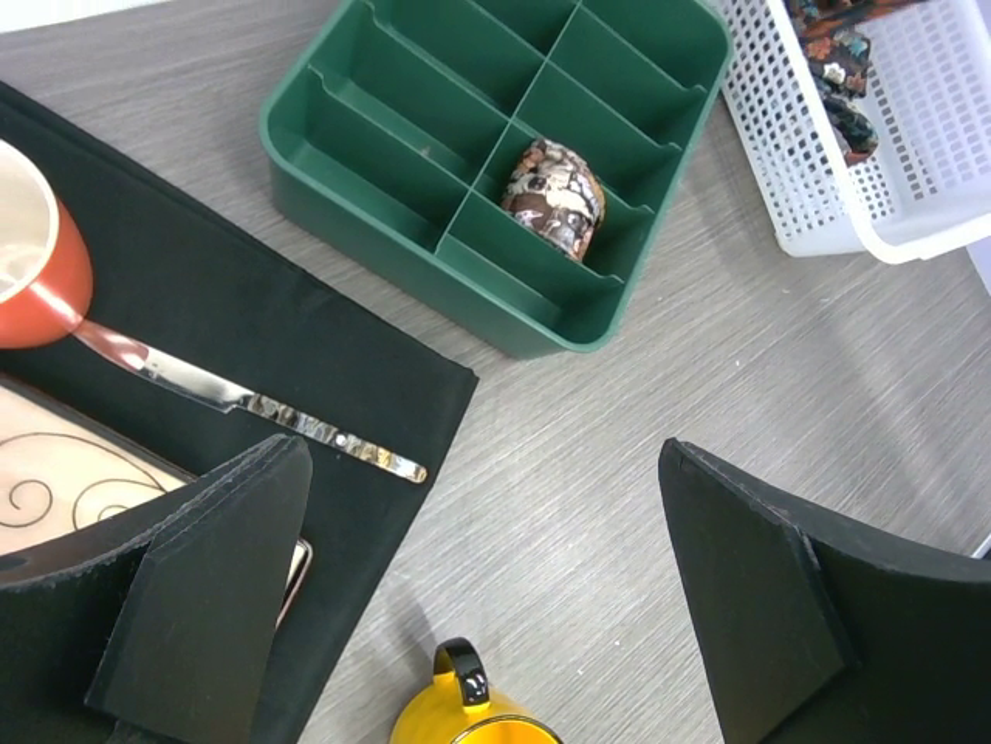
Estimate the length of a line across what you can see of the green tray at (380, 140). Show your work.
Real size ≈ 24.2 cm
Opposite edges: (307, 50), (667, 204)
Size in the image = √((667 - 307)² + (204 - 50)²) = 392 px
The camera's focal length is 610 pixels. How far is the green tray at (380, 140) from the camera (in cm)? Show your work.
Depth = focal length × real size / size in the image = 610 × 24.2 / 392 = 37.7 cm
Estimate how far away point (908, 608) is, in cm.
6.2
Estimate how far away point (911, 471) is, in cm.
57.7
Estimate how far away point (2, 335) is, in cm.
29.0
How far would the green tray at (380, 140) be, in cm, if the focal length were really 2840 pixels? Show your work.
Depth = focal length × real size / size in the image = 2840 × 24.2 / 392 = 175.3 cm
